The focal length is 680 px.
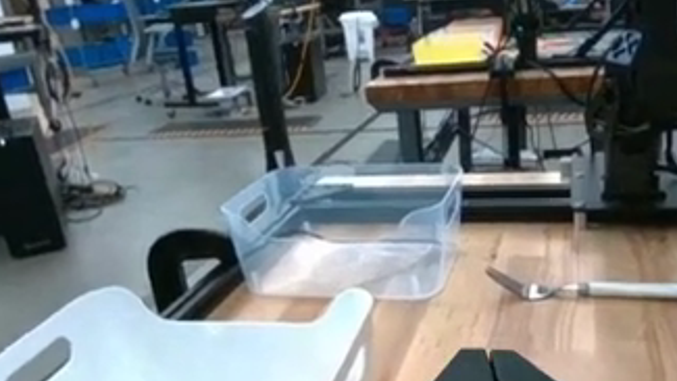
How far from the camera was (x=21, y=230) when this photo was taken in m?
3.535

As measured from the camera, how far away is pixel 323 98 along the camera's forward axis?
5.665m

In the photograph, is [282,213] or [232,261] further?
[282,213]

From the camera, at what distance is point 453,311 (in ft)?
1.754

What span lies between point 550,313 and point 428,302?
10.2 cm

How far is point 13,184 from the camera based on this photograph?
3.505 m

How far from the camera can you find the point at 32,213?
11.573 ft

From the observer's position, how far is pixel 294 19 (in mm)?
5468

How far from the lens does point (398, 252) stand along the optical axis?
57.0 cm

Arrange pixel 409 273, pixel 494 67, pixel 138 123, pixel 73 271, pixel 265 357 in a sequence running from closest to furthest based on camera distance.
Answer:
pixel 265 357 → pixel 409 273 → pixel 494 67 → pixel 73 271 → pixel 138 123

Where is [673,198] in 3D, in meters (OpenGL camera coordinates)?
(0.338, -0.007, -0.644)

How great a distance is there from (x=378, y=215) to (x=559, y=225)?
20.2 cm

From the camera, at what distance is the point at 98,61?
6.037m

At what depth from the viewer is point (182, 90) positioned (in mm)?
6331

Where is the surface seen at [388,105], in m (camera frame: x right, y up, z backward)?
(0.136, 0.219, -1.788)

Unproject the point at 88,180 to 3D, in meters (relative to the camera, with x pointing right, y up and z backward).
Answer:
(-1.469, 0.046, -4.289)

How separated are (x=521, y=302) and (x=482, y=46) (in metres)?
1.489

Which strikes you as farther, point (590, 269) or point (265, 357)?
point (590, 269)

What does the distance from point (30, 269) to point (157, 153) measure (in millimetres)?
1959

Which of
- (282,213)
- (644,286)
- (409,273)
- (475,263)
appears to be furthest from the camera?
(282,213)

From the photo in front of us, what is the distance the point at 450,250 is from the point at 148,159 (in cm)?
465.4

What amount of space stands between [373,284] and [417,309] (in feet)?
0.162

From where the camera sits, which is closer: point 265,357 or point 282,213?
point 265,357
